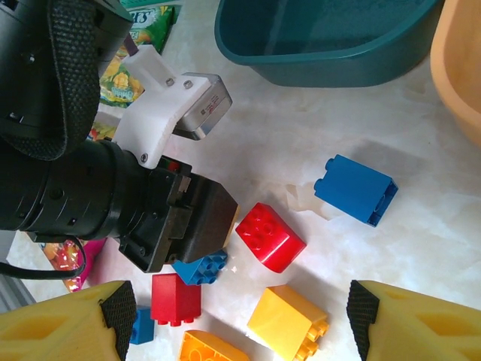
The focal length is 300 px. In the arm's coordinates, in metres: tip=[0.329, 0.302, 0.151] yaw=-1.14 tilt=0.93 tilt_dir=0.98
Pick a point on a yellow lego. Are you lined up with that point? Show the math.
Yellow lego: pixel (288, 322)
Where the gripper would land if it went straight down: (357, 283)
Offset right in the picture ≈ -0.037 m
Offset up in the picture ≈ -0.024 m
Picture right, in the arm's axes = (cos(yaw), sin(yaw)) = (cos(-1.14), sin(-1.14)) = (0.418, -0.909)
Picture up, in the arm's axes = (-sin(yaw), cos(yaw)) = (0.909, 0.418)
Move = offset right · picture right + offset up · picture up = -0.037 · (0.418, -0.909) + (-0.024) · (0.909, 0.418) = (-0.037, 0.024) m
Goal = tip + move = (0.329, 0.302) + (-0.037, 0.024) = (0.292, 0.326) m
Distance to move = √((-0.037)² + 0.024²) = 0.044 m
Lined up (within 0.02 m)? 0.044 ≥ 0.02, so no
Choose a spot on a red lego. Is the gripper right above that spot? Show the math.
Red lego: pixel (270, 236)
Where the gripper would land if it went straight down: (357, 283)
Offset right in the picture ≈ -0.056 m
Offset up in the picture ≈ 0.034 m
Picture right, in the arm's axes = (cos(yaw), sin(yaw)) = (cos(-1.14), sin(-1.14)) = (0.418, -0.909)
Picture up, in the arm's axes = (-sin(yaw), cos(yaw)) = (0.909, 0.418)
Move = offset right · picture right + offset up · picture up = -0.056 · (0.418, -0.909) + 0.034 · (0.909, 0.418) = (0.007, 0.065) m
Goal = tip + move = (0.329, 0.302) + (0.007, 0.065) = (0.336, 0.367) m
Distance to move = √(0.007² + 0.065²) = 0.065 m
Lined up (within 0.02 m)? 0.065 ≥ 0.02, so no
